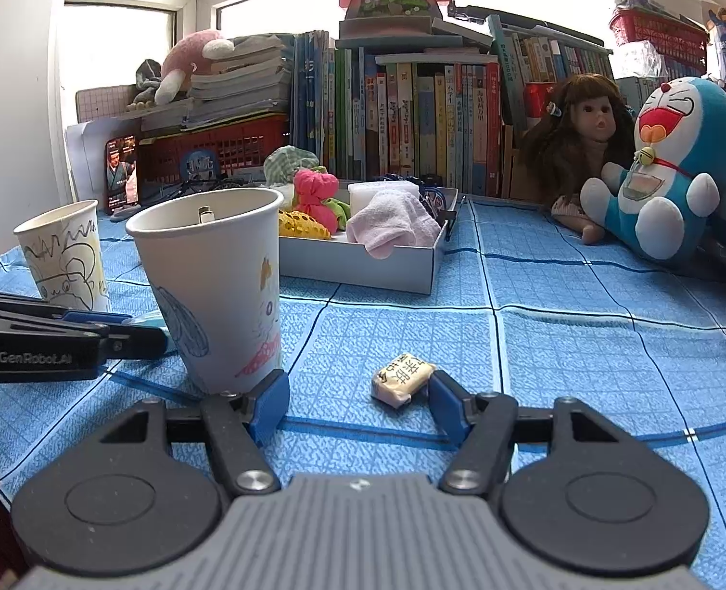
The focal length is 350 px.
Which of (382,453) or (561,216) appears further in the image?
(561,216)

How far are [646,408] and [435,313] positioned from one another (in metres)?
0.14

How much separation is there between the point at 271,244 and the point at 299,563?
5.04 inches

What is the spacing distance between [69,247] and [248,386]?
0.540 feet

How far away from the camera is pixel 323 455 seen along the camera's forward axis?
13.4 cm

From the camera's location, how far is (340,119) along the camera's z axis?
56.4cm

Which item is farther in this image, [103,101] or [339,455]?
[103,101]

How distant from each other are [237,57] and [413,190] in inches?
19.15

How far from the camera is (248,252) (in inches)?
5.39

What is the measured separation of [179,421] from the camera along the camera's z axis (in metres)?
0.08

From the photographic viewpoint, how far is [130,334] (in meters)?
0.15

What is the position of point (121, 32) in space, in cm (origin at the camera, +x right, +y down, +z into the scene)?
(-55.7, -60.1, 50.9)

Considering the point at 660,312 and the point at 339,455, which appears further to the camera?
the point at 660,312

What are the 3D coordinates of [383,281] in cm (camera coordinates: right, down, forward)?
(1.4, -1.0, 25.7)

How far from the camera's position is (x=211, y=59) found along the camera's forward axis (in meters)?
0.52

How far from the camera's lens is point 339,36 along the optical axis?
0.50 meters

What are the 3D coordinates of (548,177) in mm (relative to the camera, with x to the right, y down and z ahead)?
(259, -163, 435)

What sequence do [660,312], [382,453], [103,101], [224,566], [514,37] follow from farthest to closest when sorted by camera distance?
[103,101] > [514,37] > [660,312] > [382,453] > [224,566]

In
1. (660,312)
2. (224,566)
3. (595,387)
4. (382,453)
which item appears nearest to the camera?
(224,566)

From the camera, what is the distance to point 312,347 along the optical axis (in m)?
0.20

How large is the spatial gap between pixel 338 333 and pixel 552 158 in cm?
40.4

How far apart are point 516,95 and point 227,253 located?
1.842ft

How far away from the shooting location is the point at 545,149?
1.400 feet
